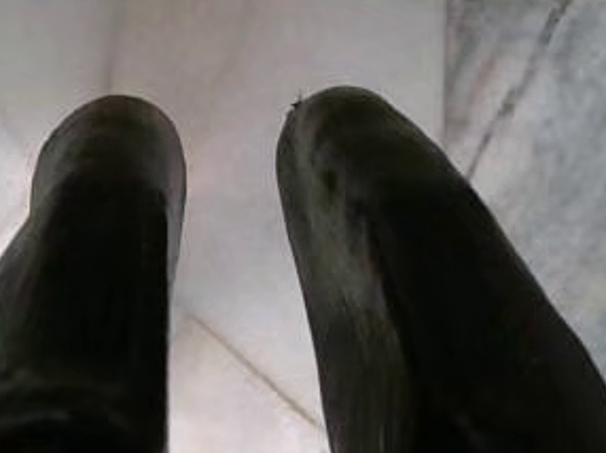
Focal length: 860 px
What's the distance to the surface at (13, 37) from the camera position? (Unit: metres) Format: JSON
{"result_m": 0.593}
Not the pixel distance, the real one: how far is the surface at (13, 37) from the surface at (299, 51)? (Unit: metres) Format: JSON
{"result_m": 0.209}
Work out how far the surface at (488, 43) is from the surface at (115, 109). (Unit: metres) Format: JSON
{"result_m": 0.603}
